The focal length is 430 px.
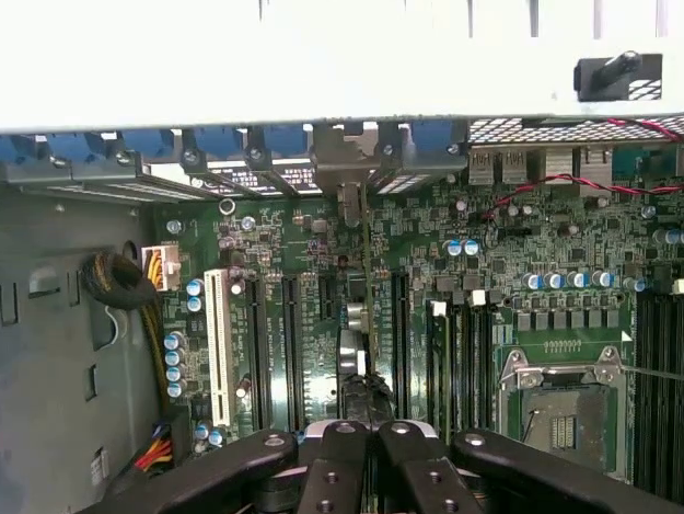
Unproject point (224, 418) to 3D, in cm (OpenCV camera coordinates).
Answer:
(-6.5, 8.9, 23.7)

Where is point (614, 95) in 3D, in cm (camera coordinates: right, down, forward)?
(6.0, -3.5, 9.3)

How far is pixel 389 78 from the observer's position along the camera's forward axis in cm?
9.2

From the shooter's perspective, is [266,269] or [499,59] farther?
[266,269]

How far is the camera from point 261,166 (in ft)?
0.443

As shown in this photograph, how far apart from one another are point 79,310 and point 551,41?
0.193 m

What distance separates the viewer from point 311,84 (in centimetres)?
9.2

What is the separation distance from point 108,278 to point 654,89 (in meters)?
0.196

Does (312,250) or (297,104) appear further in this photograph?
(312,250)

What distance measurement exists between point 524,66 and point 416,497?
9.0cm

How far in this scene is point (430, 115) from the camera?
0.093 meters

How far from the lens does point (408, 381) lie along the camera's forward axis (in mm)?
247

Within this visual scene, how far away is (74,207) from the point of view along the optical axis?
7.05 inches

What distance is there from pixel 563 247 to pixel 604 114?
16.8 cm

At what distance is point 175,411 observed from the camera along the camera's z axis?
0.792 ft

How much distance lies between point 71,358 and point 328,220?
13.9cm

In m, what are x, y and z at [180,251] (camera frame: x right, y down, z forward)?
(-0.091, -0.003, 0.243)

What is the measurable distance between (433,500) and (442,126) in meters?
0.092

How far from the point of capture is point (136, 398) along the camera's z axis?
224 mm

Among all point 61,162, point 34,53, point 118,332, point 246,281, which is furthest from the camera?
point 246,281

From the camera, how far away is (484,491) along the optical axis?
0.311 ft

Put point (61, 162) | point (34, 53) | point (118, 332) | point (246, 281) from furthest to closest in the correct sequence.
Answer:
point (246, 281), point (118, 332), point (61, 162), point (34, 53)
